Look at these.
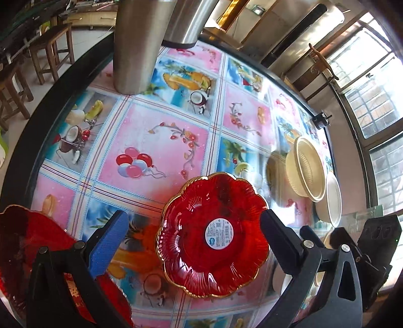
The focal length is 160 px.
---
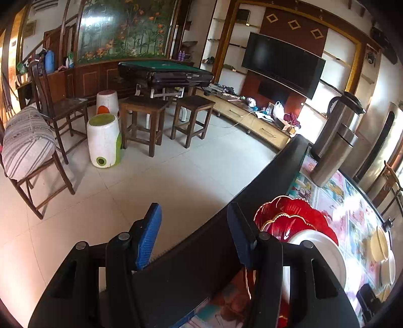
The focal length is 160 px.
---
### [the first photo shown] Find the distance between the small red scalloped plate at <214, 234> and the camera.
~192 millimetres

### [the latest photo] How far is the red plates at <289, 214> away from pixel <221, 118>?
~2414 millimetres

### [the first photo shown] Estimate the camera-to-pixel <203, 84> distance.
~274 millimetres

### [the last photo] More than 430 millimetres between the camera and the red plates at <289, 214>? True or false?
false

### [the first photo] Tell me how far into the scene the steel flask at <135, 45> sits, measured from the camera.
~135 millimetres

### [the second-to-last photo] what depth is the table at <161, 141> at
~206 millimetres

